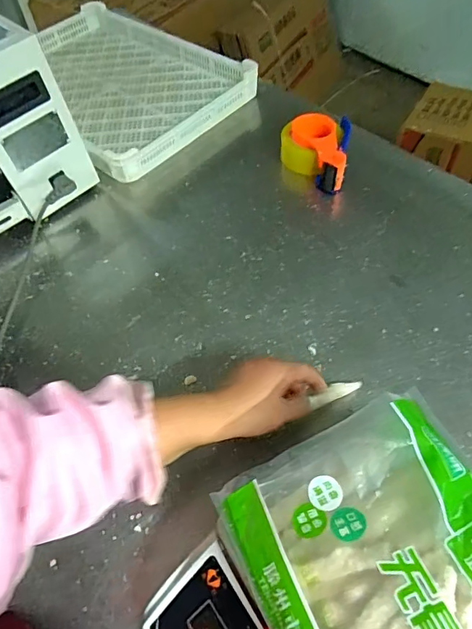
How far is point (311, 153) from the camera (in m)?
0.780
